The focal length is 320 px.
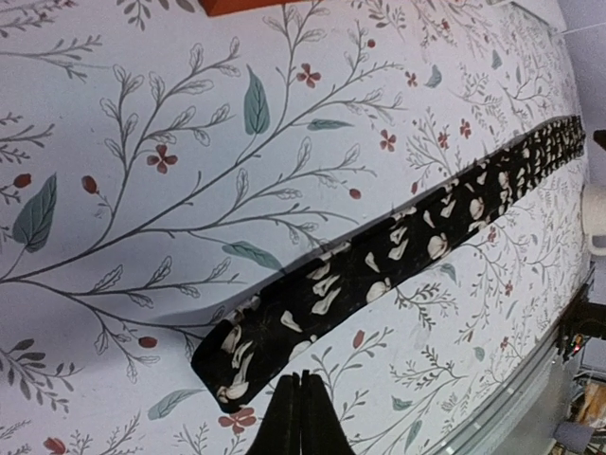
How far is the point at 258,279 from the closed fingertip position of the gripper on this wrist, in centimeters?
6.4

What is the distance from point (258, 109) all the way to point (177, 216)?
0.205 feet

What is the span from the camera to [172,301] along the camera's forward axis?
13.0 cm

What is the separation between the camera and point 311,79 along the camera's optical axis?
0.16 meters

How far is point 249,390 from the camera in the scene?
13.2cm

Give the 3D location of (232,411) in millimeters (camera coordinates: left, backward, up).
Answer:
(31, -129, -87)

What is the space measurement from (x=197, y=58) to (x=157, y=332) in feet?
0.41

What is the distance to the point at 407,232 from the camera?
183 millimetres

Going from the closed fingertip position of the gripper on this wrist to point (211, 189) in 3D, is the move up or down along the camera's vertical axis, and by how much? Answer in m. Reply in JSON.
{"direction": "up", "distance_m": 0.067}

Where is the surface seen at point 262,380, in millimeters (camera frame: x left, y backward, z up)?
(17, -136, -72)

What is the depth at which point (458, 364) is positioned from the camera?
0.24 m

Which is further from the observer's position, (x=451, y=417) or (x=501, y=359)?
(x=501, y=359)

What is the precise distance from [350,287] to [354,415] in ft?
0.31

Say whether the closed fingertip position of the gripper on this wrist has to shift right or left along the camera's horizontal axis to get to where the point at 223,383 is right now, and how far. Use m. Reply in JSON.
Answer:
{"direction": "left", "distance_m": 0.033}

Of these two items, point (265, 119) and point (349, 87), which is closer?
point (265, 119)

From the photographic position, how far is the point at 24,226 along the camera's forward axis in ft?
0.32

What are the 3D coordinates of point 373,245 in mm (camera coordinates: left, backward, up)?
(-39, -170, -12)

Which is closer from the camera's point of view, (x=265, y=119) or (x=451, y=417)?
(x=265, y=119)

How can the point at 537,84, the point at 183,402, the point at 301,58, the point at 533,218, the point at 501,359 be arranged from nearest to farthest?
the point at 183,402 < the point at 301,58 < the point at 501,359 < the point at 533,218 < the point at 537,84

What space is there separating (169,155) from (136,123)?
2.0 centimetres

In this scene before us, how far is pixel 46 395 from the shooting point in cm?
10.0

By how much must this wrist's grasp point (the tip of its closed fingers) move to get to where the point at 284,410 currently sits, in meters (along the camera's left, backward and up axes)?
(0.004, 0.024, 0.006)

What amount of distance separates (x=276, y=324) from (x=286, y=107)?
104 mm

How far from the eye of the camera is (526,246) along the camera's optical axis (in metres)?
0.29

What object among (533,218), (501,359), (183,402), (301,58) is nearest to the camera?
(183,402)

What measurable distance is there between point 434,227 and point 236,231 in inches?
4.89

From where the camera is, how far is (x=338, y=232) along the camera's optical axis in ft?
0.56
